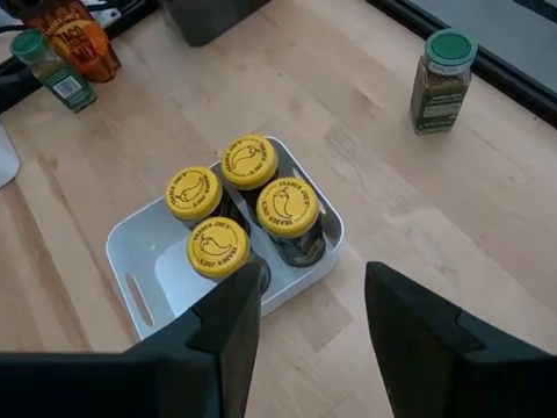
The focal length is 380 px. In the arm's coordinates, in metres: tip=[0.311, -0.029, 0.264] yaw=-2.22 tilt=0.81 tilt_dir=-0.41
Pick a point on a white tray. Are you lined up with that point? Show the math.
White tray: pixel (147, 239)
Where the gripper would land if it went straight down: (359, 349)
Gap right in the picture ≈ -0.208 m
Gap up in the picture ≈ 0.108 m
Picture right, in the arm's axes = (cos(yaw), sin(yaw)) = (cos(-2.22), sin(-2.22)) = (-0.605, -0.797)
Picture up, in the arm's axes = (-sin(yaw), cos(yaw)) = (0.797, -0.605)
Move = gap right * picture right + gap up * picture up = -0.208 * (-0.605, -0.797) + 0.108 * (0.797, -0.605) = (0.212, 0.100) m
New position = tip + move = (0.311, -0.029) + (0.212, 0.100) = (0.523, 0.071) m
Distance to move = sqrt(0.212^2 + 0.100^2) = 0.234 m
Lined up (within 0.02 m)? 0.234 >= 0.02, so no
